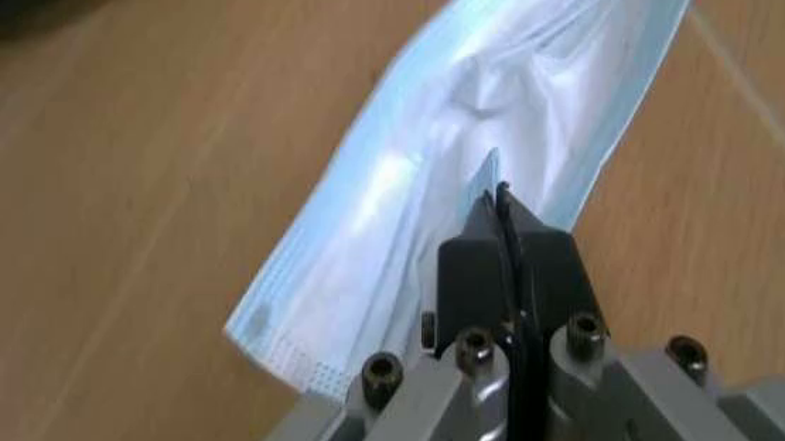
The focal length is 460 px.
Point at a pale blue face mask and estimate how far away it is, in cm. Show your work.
Location: (519, 86)
Edge pixels: (381, 82), (580, 208)
Size in pixels = sqrt((580 - 381)^2 + (208 - 82)^2) = 236 px
Real size: about 8.5 cm
Depth = focal length * real size / size in pixels = 460 * 8.5 / 236 = 16.6 cm
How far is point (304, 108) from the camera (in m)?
0.214
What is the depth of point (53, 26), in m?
0.304
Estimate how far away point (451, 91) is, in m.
0.177
